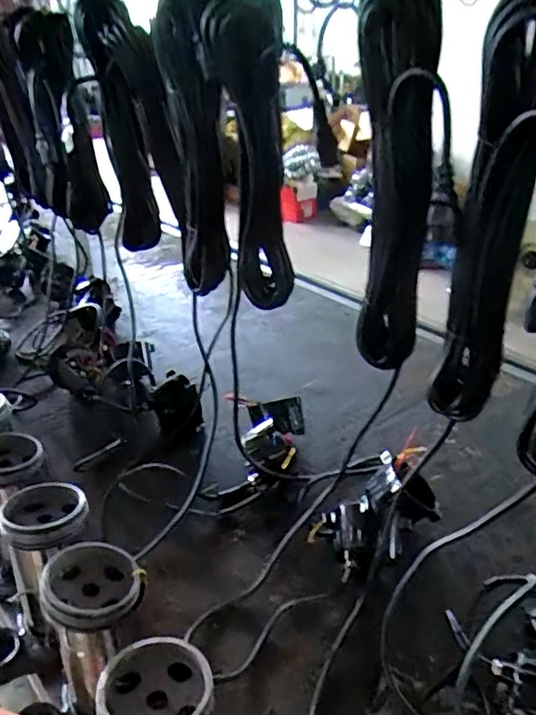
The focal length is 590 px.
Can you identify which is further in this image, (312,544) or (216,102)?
(312,544)

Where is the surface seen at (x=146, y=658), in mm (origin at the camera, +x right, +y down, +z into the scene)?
(-104, 259, 505)

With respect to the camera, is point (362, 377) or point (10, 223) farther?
point (10, 223)

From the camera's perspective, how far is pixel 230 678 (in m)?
0.665

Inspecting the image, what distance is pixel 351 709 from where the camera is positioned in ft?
2.068

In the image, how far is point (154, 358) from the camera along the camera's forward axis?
1311mm

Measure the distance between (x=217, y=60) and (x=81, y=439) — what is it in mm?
689

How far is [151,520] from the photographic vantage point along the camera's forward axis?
32.84 inches

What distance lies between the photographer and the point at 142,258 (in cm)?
188.1

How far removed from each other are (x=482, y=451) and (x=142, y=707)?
72.7cm

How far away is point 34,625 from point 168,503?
0.238 m

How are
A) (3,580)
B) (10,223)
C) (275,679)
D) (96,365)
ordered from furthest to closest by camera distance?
(10,223) > (96,365) > (3,580) > (275,679)

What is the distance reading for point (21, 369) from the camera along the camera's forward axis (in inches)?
48.83

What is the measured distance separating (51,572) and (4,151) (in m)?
0.987

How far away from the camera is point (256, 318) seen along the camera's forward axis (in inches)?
58.48

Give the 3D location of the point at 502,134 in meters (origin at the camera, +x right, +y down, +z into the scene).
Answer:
(0.161, -0.153, 0.411)

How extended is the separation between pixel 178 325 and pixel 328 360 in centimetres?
38.7

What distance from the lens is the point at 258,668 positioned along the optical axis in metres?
0.676

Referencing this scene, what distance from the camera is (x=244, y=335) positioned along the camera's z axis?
4.845 ft

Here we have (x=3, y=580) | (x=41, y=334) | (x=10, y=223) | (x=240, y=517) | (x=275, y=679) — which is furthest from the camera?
(x=10, y=223)

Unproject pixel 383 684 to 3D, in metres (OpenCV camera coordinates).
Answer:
(0.126, 0.359, 0.643)

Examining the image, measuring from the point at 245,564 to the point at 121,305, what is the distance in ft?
2.790

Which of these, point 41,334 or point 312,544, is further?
point 41,334
